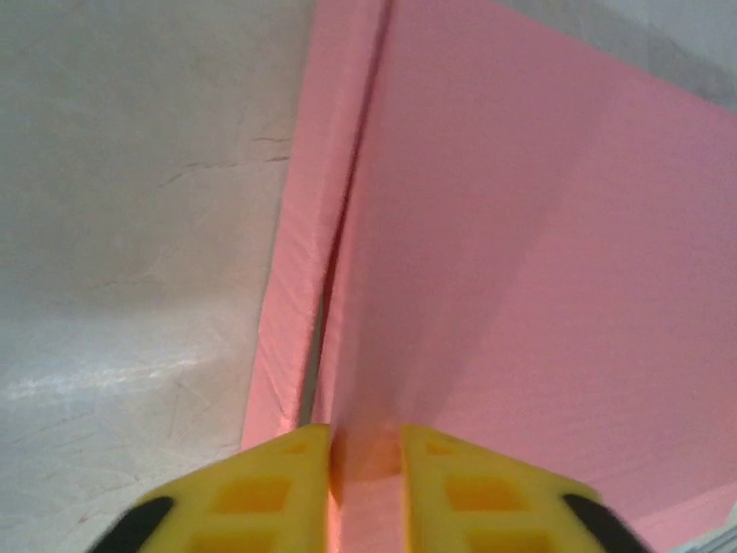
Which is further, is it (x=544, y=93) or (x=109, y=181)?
(x=544, y=93)

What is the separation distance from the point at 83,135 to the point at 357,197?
0.195 ft

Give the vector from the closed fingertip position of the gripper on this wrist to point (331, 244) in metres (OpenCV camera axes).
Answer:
(-0.008, -0.043, 0.018)

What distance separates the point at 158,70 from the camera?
0.091m

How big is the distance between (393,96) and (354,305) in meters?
0.053

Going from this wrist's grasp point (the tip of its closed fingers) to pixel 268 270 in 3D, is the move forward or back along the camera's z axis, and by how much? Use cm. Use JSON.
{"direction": "forward", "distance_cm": 2.5}

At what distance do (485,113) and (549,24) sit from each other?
1.38 inches

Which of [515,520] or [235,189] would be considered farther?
[235,189]

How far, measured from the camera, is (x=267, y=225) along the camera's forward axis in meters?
0.113

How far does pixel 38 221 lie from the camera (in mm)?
91

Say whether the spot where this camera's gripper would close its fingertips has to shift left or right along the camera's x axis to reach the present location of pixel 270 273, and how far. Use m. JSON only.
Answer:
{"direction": "left", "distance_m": 0.025}

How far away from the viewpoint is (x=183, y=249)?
106 millimetres

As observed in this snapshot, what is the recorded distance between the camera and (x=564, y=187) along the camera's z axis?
145 millimetres

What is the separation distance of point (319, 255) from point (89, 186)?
51mm

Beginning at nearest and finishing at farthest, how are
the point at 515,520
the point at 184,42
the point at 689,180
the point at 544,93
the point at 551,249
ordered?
the point at 515,520
the point at 184,42
the point at 544,93
the point at 551,249
the point at 689,180

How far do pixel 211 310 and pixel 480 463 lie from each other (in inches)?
2.93

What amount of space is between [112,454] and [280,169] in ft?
0.281

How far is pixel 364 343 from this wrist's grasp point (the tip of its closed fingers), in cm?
3.7

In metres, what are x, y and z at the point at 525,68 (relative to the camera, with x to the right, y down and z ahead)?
(0.046, -0.058, 0.125)

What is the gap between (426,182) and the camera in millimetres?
120

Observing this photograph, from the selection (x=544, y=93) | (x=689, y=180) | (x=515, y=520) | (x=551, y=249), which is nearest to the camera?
(x=515, y=520)

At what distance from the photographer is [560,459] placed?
19.7cm

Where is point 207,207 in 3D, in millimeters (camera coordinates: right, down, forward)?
(-36, -16, 105)

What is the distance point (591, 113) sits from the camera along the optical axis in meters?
0.141

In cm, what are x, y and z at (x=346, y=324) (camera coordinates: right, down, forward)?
(-0.4, 1.2, 12.2)

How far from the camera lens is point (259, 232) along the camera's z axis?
11.3 cm

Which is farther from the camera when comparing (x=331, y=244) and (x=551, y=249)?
(x=551, y=249)
